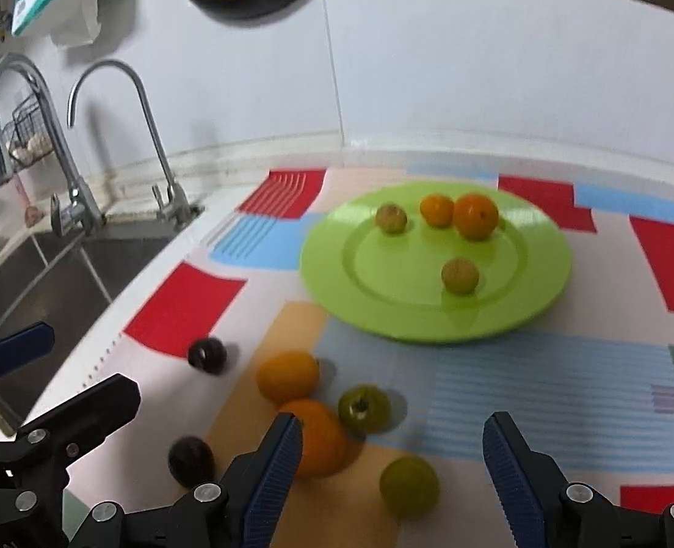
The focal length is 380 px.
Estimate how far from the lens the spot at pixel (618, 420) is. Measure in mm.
157 millimetres
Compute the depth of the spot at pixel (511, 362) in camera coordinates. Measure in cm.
20.7 centimetres
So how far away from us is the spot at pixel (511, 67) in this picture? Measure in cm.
31.8 centimetres
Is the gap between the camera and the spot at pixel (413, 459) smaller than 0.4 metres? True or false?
True
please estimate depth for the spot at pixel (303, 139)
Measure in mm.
465 millimetres
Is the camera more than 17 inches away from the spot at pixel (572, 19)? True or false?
False
